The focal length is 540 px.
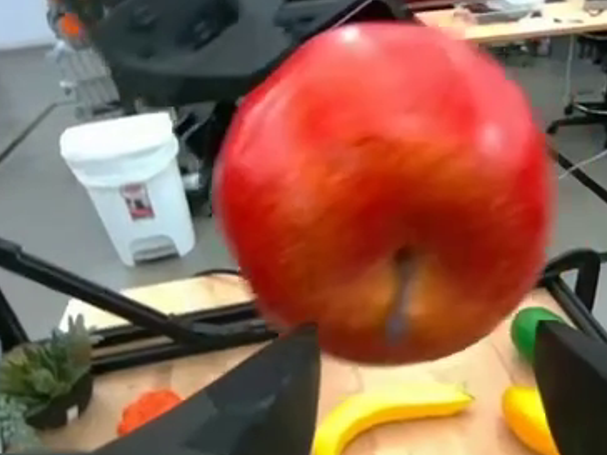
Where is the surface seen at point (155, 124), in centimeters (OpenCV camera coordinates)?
(-59.9, -42.6, 234.9)

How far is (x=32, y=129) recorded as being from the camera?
4290 millimetres

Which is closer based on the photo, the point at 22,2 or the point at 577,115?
the point at 577,115

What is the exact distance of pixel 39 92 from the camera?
5068 millimetres

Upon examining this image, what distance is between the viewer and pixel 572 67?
3.574 metres

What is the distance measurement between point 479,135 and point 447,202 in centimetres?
1.5

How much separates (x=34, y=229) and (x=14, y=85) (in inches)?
116.40

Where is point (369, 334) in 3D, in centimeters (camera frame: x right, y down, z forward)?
(1.5, 2.4, 11.8)

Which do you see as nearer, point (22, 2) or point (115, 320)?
point (115, 320)

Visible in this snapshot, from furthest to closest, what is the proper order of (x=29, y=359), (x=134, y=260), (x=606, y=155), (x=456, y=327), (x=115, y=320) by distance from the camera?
(x=606, y=155)
(x=134, y=260)
(x=115, y=320)
(x=29, y=359)
(x=456, y=327)

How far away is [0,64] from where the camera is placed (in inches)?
226.78

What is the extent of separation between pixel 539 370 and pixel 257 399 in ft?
0.190

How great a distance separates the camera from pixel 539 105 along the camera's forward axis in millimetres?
3535

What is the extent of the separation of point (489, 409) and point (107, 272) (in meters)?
2.183

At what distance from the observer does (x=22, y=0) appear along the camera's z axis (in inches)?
211.95

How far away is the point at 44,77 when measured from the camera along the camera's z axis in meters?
5.419

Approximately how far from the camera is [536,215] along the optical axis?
4.32 inches

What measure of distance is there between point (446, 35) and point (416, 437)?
53.8cm

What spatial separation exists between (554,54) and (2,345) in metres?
4.707

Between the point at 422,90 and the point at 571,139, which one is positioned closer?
the point at 422,90

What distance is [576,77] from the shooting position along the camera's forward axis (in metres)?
3.533

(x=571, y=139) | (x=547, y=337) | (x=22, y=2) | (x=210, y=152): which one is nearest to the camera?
(x=547, y=337)

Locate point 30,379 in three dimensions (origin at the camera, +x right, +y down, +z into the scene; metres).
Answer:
(-0.297, 0.168, 0.628)
